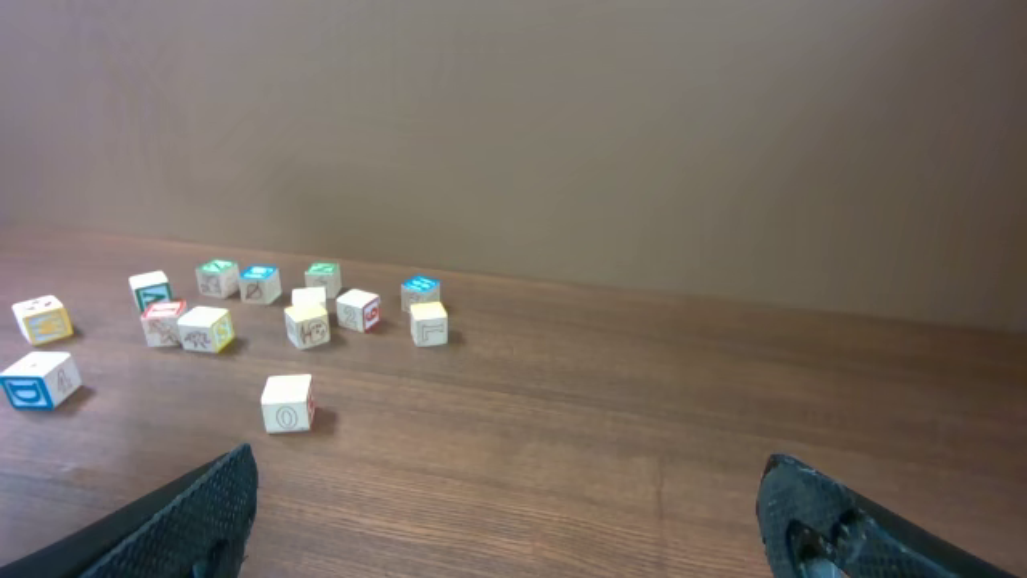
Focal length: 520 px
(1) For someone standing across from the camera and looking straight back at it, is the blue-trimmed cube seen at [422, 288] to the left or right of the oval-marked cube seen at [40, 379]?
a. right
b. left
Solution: b
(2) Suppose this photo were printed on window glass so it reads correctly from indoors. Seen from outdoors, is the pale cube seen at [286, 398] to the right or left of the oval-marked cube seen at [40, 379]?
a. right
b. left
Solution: b
